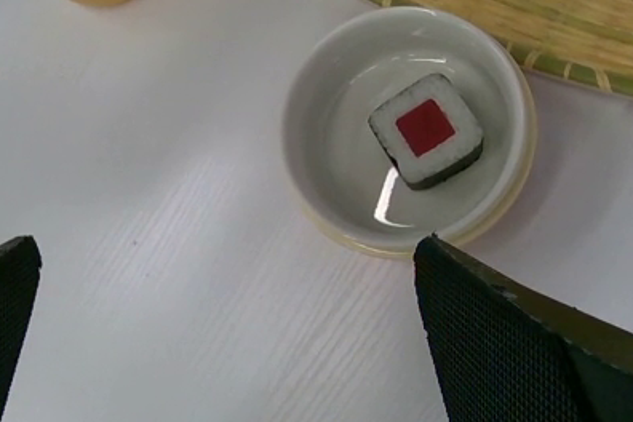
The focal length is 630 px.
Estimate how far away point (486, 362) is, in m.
0.107
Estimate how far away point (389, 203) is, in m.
0.314
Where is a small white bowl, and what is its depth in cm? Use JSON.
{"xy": [346, 181], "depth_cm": 32.2}
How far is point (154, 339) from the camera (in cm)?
36.6
